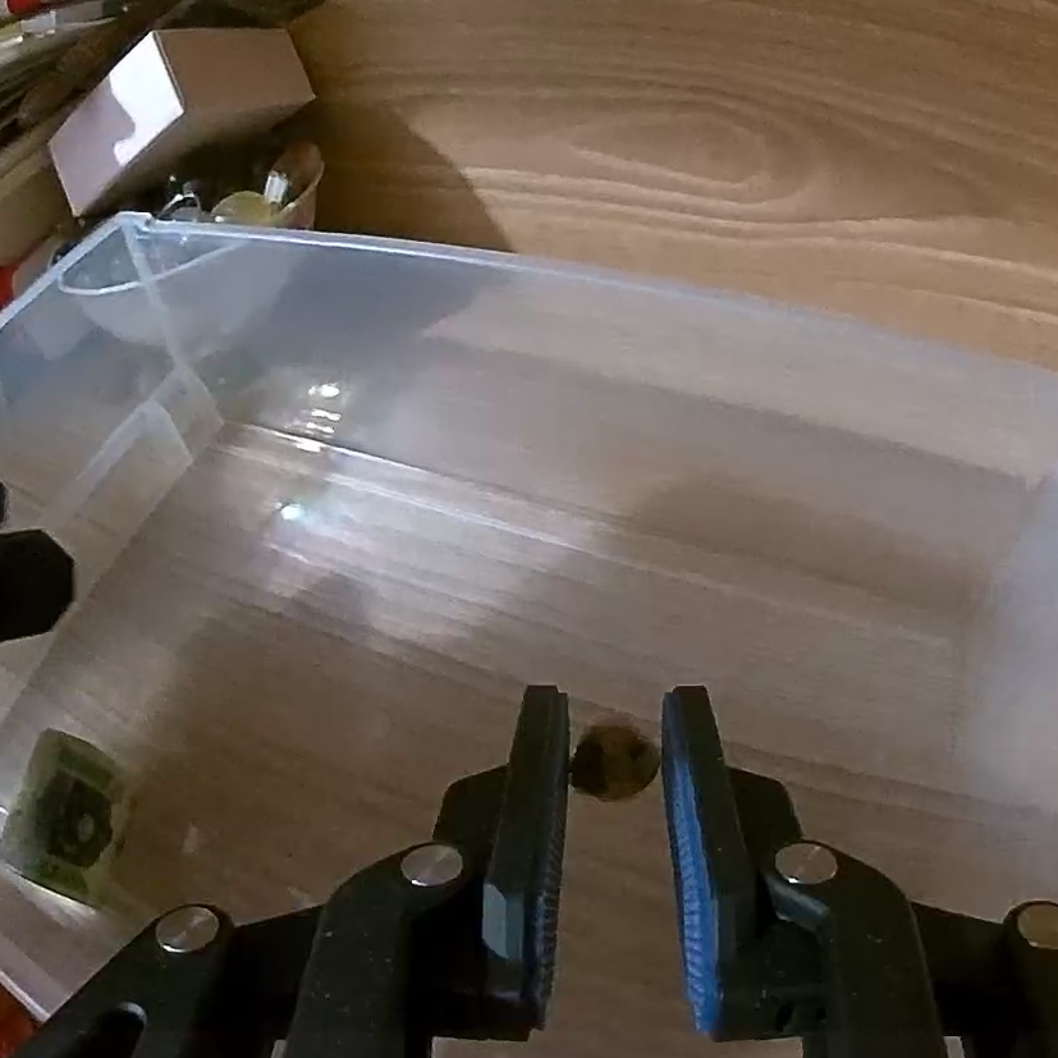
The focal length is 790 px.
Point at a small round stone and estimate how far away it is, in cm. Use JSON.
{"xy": [614, 759], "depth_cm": 12.5}
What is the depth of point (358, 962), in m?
0.06
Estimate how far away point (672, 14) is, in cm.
20.2
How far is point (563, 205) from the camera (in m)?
0.26
